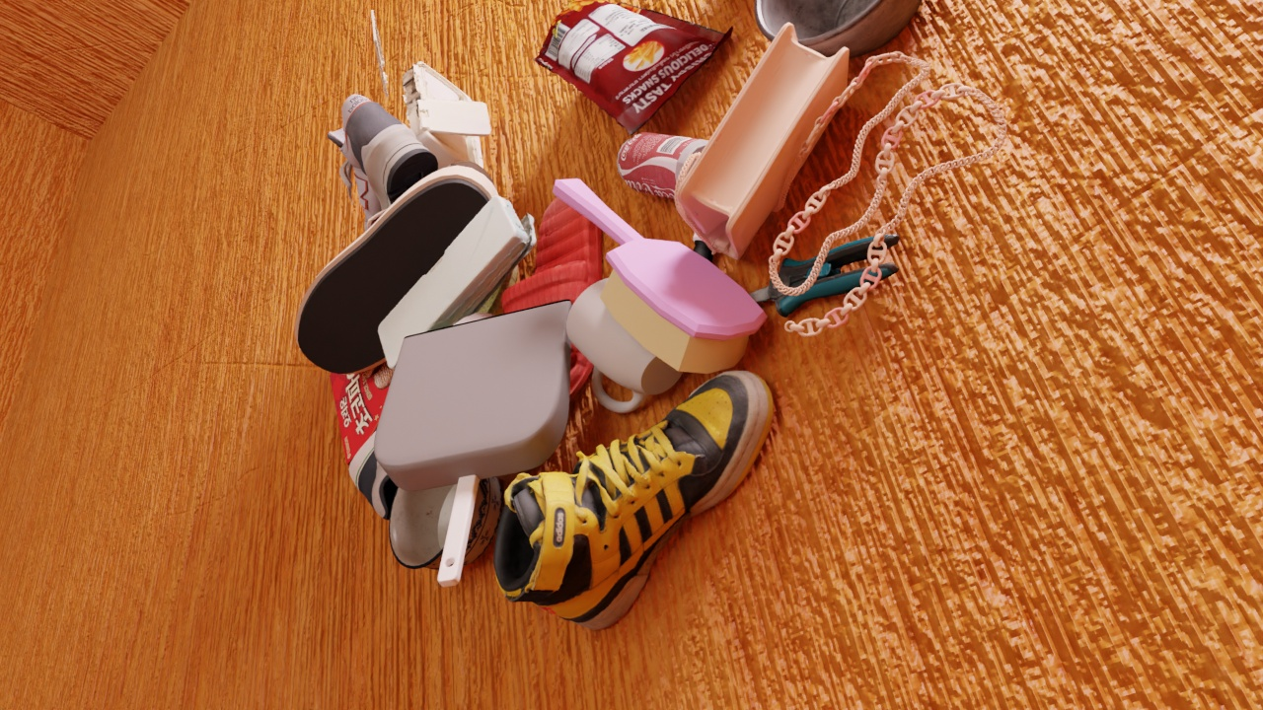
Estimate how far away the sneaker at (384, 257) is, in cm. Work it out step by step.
Opposite edges: (456, 165), (319, 367)
Actual size across the line of sight ≈ 26.3 cm
Apparent size = √((456 − 319)² + (367 − 165)²) = 244 px
Focal length ≈ 910 px
Depth = focal length × actual size ÷ apparent size = 910 × 26.3 ÷ 244 = 98.1 cm
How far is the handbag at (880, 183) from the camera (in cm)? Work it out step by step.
Opposite edges: (991, 97), (786, 329)
Actual size across the line of sight ≈ 22.6 cm
Apparent size = √((991 − 786)² + (329 − 97)²) = 310 px
Depth = focal length × actual size ÷ apparent size = 910 × 22.6 ÷ 310 = 66.3 cm
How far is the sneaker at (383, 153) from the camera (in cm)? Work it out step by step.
Opposite edges: (344, 101), (413, 185)
Actual size across the line of sight ≈ 12.4 cm
Apparent size = √((413 − 344)² + (185 − 101)²) = 109 px
Depth = focal length × actual size ÷ apparent size = 910 × 12.4 ÷ 109 = 103.5 cm
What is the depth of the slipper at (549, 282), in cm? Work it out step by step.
Opposite edges: (588, 219), (570, 395)
Actual size across the line of sight ≈ 16.5 cm
Apparent size = √((588 − 570)² + (395 − 219)²) = 177 px
Depth = focal length × actual size ÷ apparent size = 910 × 16.5 ÷ 177 = 84.8 cm
